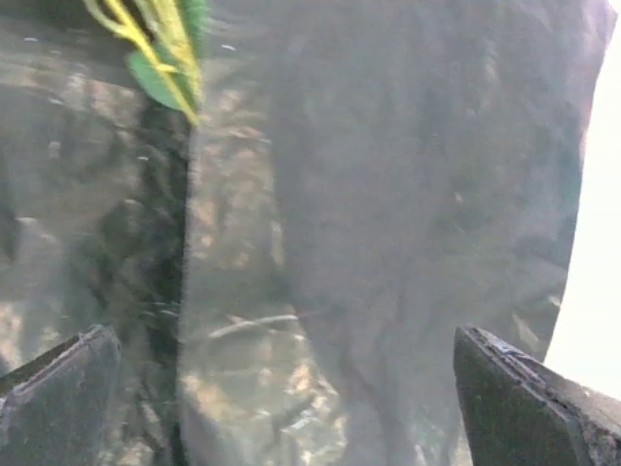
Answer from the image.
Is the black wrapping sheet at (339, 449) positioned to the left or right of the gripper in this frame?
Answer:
Right.
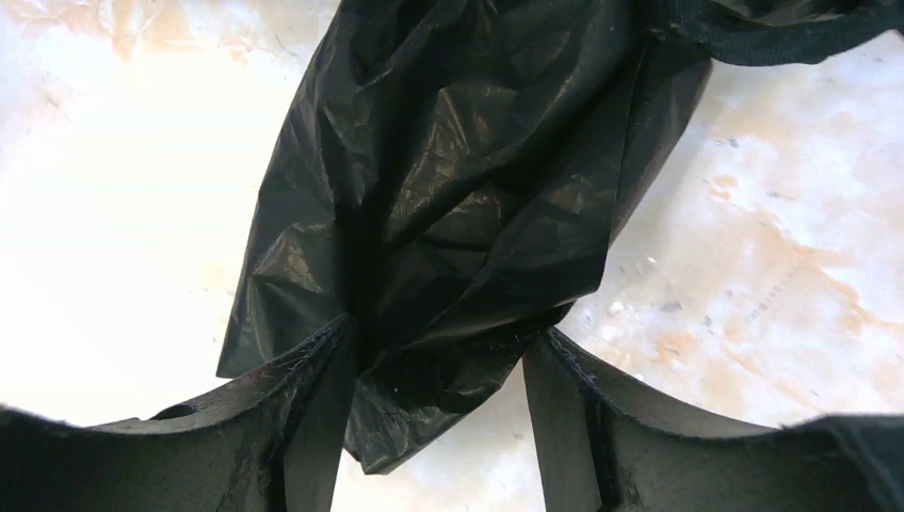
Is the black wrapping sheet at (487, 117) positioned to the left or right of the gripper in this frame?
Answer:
Right.
